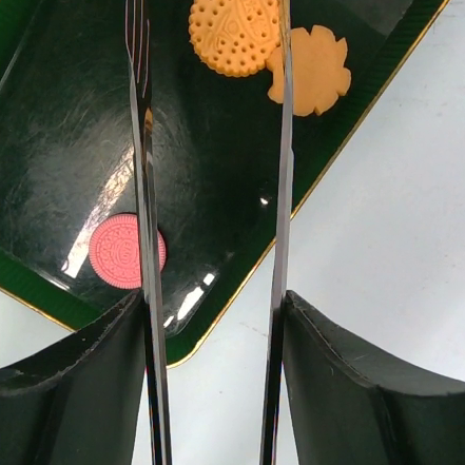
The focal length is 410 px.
1. The orange cookie seen at x=234, y=31: which way does the pink cookie seen at x=114, y=241 have to move to get there, right or left?
right
2. Determine whether the orange cookie seen at x=234, y=31 is down or up from the pink cookie seen at x=114, y=241 in the image.
up
